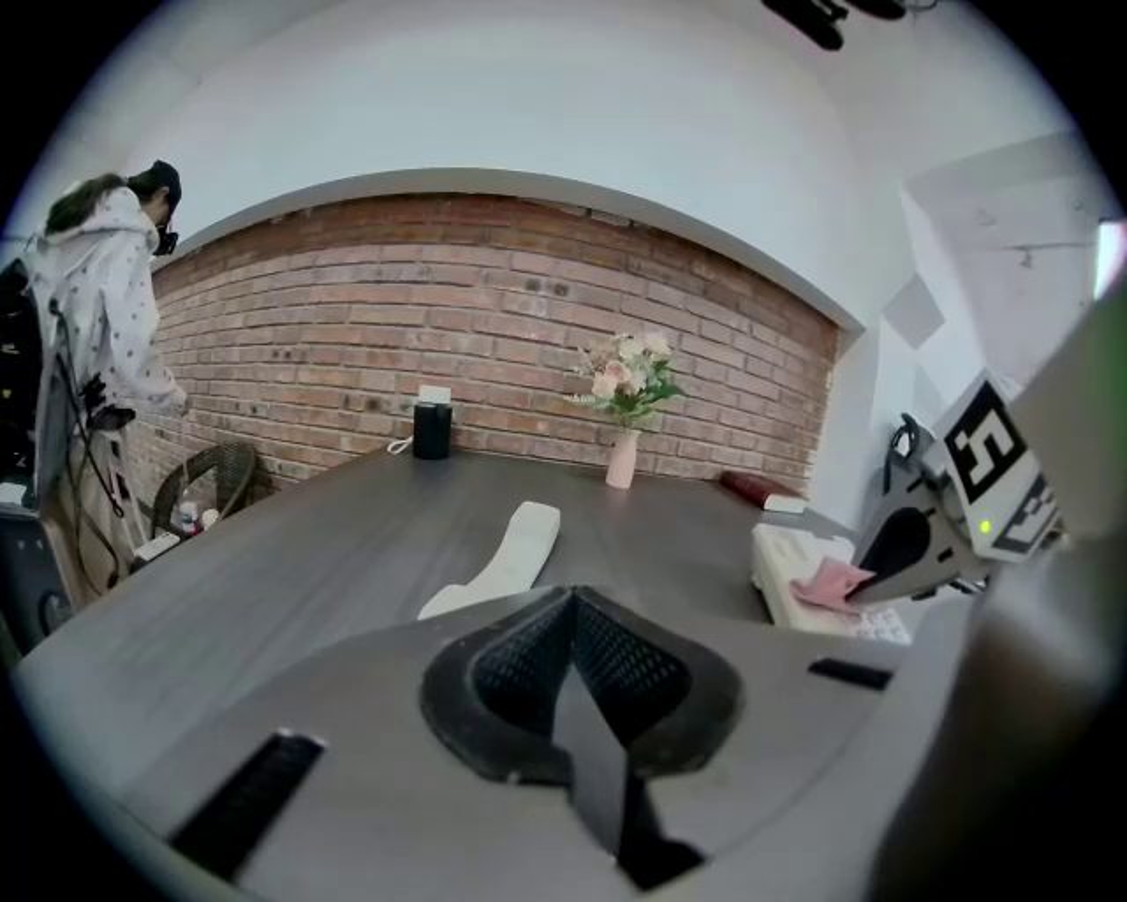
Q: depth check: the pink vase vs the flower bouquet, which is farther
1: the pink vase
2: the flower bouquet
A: 1
